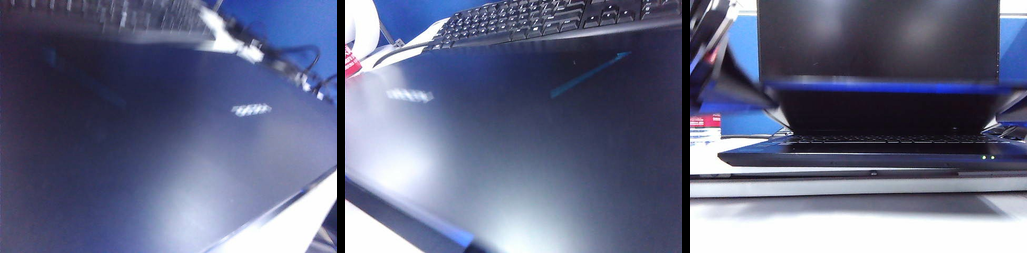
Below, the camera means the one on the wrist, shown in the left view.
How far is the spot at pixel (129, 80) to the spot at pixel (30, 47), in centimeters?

Roughly 9.4 cm

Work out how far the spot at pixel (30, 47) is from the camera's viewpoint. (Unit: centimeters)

Roughly 22.0 cm

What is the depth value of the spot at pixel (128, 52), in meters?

Roughly 0.292 m

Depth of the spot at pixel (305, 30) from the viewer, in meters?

Roughly 0.629 m

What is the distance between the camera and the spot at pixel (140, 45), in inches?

Roughly 12.6 in

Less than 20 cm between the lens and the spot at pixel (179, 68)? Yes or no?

No

